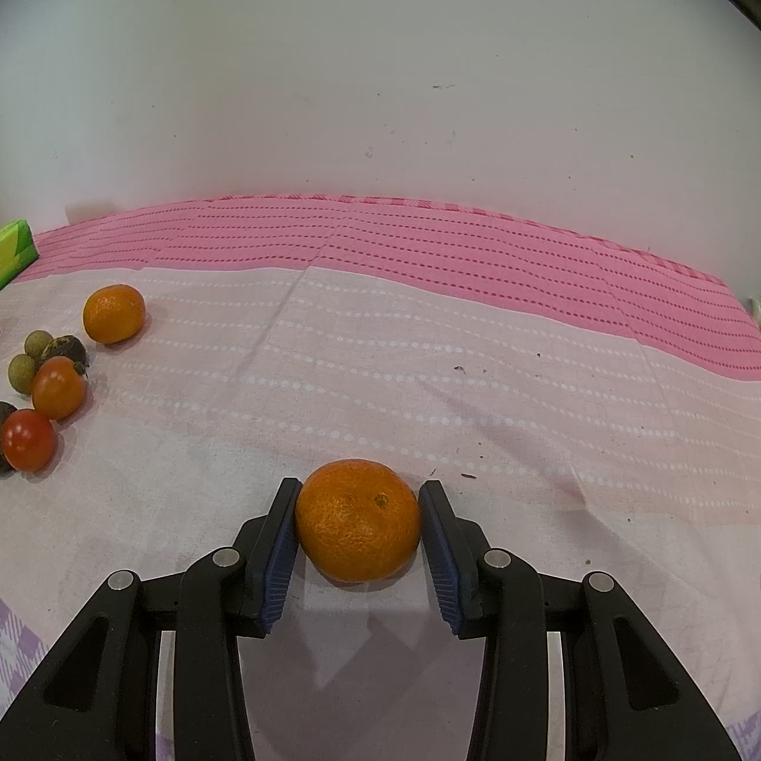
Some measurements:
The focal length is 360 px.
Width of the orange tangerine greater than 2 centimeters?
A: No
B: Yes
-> B: Yes
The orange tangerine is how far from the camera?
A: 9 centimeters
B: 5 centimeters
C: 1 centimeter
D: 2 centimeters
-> A: 9 centimeters
